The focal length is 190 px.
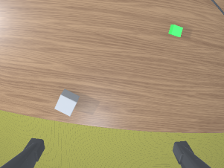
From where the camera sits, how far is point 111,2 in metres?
0.386

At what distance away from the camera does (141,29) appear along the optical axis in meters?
0.405

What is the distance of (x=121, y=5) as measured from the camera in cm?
38.8

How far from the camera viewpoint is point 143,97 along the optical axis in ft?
1.490

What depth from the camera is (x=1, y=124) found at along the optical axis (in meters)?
1.362

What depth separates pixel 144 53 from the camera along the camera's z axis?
42.1 centimetres

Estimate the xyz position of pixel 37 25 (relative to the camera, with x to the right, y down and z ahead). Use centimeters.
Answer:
(-17.2, -13.3, 39.8)

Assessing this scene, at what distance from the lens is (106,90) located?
447 mm

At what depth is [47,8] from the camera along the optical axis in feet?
1.269

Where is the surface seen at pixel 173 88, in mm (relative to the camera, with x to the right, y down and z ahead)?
(150, 13, 449)

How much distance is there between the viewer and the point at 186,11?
39.2 cm
